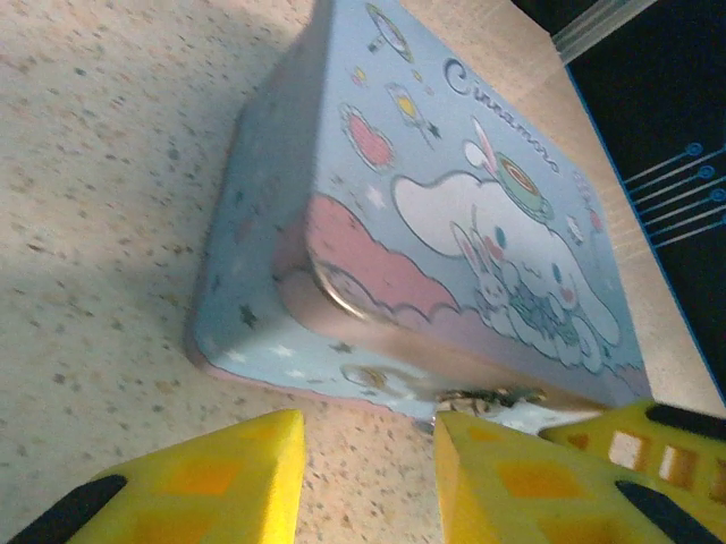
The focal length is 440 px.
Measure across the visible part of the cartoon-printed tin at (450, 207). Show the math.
Real size ≈ 14.0 cm
Edge pixels: (407, 414), (479, 76)
Apparent size = √((479 - 407)² + (414 - 76)²) = 346 px
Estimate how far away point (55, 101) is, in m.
0.141
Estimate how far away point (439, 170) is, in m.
0.133
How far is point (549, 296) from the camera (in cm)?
15.2
